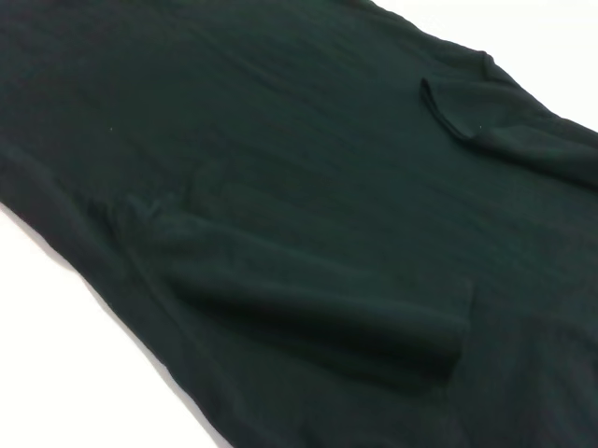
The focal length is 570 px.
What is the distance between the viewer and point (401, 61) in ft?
1.835

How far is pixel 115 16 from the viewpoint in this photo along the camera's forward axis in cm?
51.0

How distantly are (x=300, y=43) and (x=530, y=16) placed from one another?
15.76 inches

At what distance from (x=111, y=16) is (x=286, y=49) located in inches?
6.19

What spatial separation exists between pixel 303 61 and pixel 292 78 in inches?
1.51

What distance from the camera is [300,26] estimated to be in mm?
575

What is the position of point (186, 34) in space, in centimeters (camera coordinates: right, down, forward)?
(-9.5, -17.3, 51.2)

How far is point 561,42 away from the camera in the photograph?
71.3 cm

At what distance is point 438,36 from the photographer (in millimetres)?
637

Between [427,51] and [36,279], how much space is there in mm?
457

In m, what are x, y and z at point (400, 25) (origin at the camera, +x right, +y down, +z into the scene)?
(0.118, -0.222, 0.630)

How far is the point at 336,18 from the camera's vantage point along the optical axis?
0.612 metres

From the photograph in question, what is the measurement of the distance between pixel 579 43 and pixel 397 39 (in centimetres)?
28.3

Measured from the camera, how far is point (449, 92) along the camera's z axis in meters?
0.522

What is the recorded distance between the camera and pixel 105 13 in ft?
1.671

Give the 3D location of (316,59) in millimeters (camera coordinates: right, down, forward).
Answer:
(22, -155, 526)

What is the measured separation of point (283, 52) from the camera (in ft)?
1.716

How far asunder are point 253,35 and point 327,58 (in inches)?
2.87
